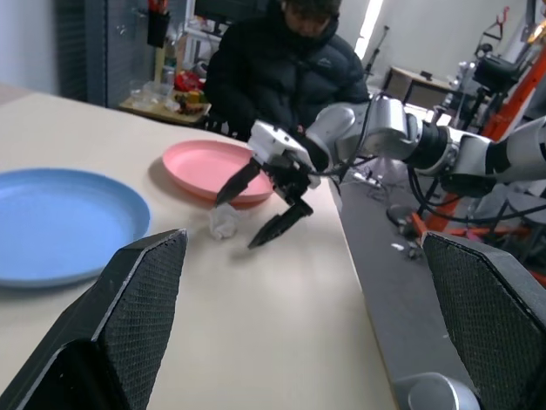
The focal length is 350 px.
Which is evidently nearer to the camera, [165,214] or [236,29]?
[165,214]

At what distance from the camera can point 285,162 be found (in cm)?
38.3

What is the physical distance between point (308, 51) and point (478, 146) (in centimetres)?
69.8

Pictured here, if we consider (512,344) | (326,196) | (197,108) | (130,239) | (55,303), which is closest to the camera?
(512,344)

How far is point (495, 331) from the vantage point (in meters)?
0.069

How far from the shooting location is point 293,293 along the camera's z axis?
381 millimetres

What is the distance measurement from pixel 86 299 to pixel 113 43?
124.0 centimetres

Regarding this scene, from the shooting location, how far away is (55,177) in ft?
1.334

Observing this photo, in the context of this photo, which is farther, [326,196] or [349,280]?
[326,196]

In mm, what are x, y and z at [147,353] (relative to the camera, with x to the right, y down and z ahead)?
(-27, 32, 73)

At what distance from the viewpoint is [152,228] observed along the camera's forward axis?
405 mm

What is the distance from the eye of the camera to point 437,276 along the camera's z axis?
0.096 metres

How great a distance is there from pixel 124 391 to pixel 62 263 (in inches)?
12.13

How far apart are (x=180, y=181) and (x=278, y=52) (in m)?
0.677

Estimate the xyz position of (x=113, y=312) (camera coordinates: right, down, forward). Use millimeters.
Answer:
(-28, 19, 61)

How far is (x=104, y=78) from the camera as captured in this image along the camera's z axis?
1113mm

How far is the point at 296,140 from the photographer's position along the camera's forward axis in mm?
421

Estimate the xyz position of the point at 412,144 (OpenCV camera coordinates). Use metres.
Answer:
(0.172, -0.075, 0.419)

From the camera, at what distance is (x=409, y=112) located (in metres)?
0.427

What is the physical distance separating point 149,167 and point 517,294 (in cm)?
53.0

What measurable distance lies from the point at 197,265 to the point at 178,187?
0.536ft

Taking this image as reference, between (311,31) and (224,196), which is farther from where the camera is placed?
(311,31)

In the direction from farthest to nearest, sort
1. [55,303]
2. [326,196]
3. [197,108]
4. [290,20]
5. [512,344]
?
[197,108] → [290,20] → [326,196] → [55,303] → [512,344]
